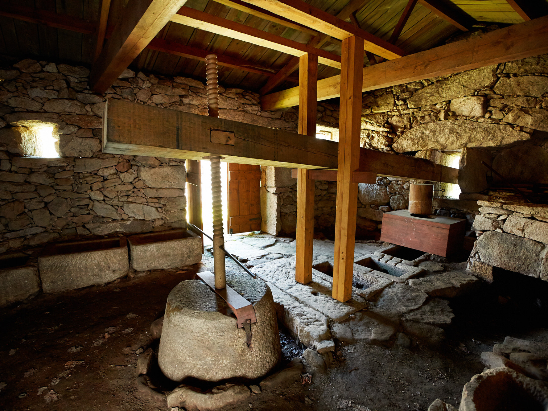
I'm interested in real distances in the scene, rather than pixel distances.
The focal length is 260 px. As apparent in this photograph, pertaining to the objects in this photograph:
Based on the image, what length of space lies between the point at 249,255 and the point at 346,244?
225cm

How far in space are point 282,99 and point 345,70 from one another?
7.63 ft

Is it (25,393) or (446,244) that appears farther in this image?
(446,244)

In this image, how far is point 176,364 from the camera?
1.99 metres

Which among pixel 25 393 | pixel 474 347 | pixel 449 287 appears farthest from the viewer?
pixel 449 287

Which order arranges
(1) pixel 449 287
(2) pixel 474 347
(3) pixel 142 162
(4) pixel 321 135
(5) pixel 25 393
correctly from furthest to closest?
1. (4) pixel 321 135
2. (3) pixel 142 162
3. (1) pixel 449 287
4. (2) pixel 474 347
5. (5) pixel 25 393

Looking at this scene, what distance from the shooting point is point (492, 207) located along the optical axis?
3560 mm

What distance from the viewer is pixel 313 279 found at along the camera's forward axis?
3.47 meters

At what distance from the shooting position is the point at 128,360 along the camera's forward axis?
88.5 inches

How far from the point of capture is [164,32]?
3.51 metres

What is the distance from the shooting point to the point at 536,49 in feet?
8.48

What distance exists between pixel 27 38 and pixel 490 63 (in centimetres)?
550

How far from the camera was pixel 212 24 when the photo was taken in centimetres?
256

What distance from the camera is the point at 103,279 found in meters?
3.49

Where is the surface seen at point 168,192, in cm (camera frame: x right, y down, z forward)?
(-184, -23, 448)

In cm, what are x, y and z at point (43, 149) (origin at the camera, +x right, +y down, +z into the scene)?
(-368, -89, 404)

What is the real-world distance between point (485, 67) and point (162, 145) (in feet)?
17.4

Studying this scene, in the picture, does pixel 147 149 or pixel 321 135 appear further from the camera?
pixel 321 135

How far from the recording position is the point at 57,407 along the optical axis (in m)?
1.79

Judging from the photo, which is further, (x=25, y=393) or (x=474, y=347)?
(x=474, y=347)

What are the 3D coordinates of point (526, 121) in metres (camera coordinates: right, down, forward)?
(3.74, -1.24, 3.94)

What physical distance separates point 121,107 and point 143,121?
11 centimetres

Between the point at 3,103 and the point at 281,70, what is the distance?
13.5 feet
